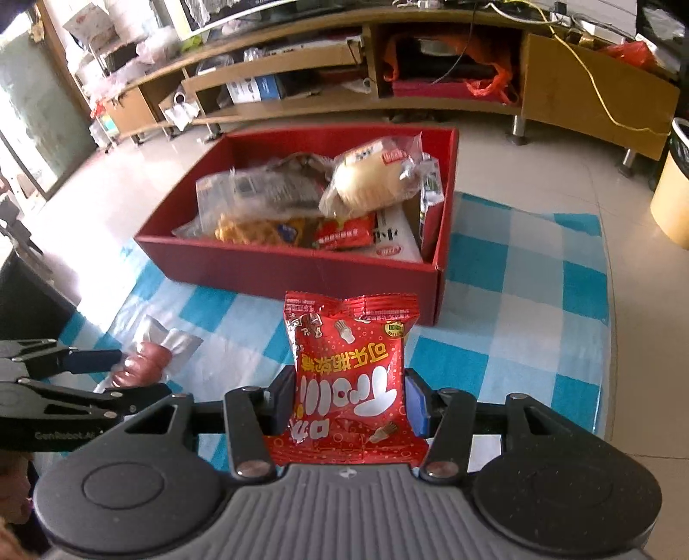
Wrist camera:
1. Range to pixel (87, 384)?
Roughly 26.6 cm
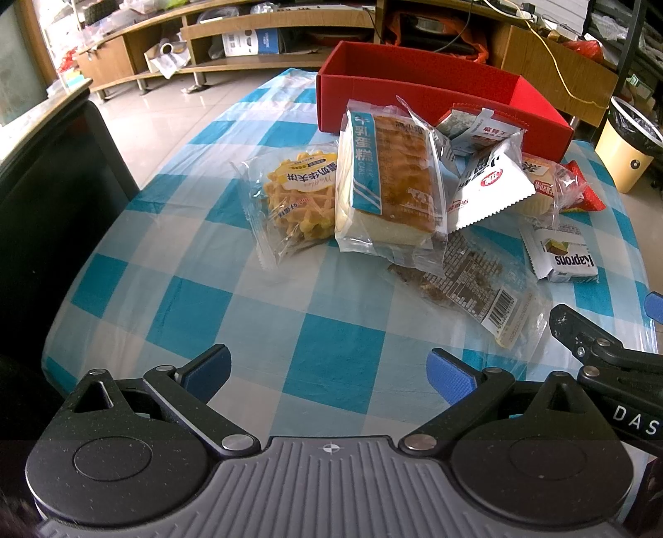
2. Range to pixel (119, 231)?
Roughly 25.1 cm
